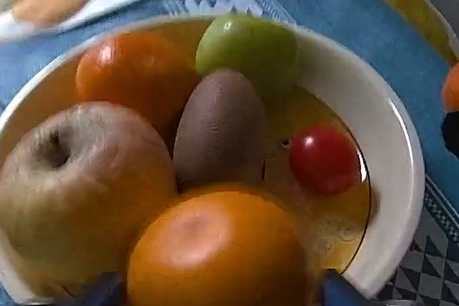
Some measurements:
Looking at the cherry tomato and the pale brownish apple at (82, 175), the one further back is the cherry tomato.
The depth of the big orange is 5.6 inches.
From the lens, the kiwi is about 8.2 inches away.
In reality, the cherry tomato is 1.2 inches wide.
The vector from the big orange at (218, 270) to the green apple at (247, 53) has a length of 5.2 inches.
